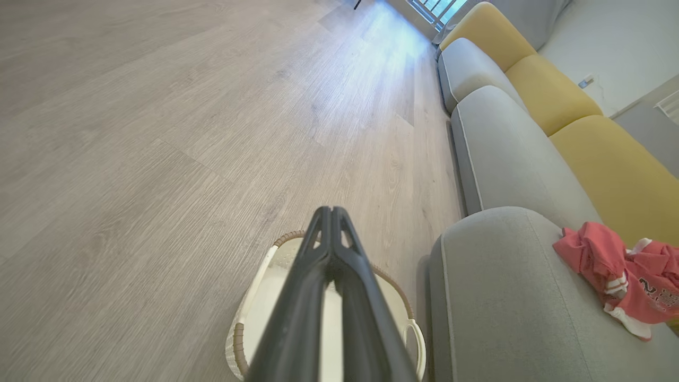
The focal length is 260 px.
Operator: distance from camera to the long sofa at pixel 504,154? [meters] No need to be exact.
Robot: Somewhere near 1.08 m.
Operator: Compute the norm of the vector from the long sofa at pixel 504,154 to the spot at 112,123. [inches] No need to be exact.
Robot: 51 in
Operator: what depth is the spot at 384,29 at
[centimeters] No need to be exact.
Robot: About 221 cm.
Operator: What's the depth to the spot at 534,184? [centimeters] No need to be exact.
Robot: 89 cm or so.
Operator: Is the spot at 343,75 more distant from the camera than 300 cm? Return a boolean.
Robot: false
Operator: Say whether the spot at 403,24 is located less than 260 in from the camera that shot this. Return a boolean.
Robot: true
